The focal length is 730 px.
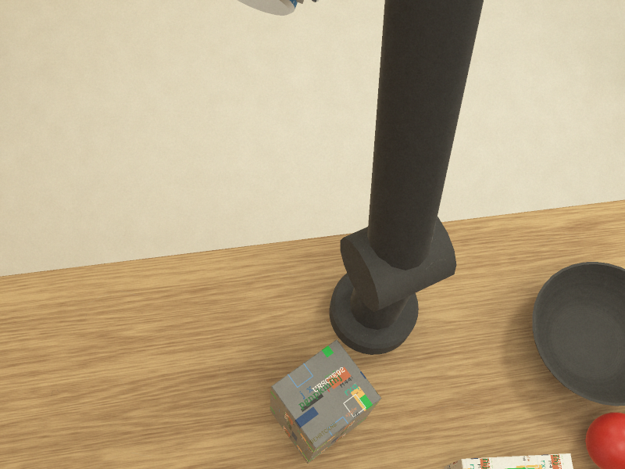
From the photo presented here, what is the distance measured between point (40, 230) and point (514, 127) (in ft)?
4.339

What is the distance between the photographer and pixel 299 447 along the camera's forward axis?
0.755 meters

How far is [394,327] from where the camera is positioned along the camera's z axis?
31.81 inches

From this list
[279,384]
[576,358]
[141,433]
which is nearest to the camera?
[279,384]

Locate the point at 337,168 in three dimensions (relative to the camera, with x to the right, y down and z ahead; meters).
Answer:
(0.069, -0.180, 1.981)

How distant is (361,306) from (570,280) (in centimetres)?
26.6

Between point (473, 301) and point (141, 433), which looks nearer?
point (141, 433)

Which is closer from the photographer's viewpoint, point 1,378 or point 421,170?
point 421,170

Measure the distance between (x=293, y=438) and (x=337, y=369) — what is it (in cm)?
11.6

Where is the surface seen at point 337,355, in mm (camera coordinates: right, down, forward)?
(24, 115, 693)

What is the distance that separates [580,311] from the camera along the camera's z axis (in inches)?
33.91

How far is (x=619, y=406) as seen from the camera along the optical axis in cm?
82.3

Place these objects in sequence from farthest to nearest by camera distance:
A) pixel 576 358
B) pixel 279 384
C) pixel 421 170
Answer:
pixel 576 358, pixel 279 384, pixel 421 170

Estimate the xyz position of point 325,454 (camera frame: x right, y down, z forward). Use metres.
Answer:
(0.014, 0.237, 0.783)

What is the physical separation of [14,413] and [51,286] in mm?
145

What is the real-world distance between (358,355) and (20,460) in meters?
0.379

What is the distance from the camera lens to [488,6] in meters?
2.237

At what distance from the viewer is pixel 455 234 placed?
89.6 centimetres

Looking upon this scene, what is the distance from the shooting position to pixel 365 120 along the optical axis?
204.7 centimetres

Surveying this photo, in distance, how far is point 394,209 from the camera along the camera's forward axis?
57.3 cm

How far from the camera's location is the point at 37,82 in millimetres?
2031
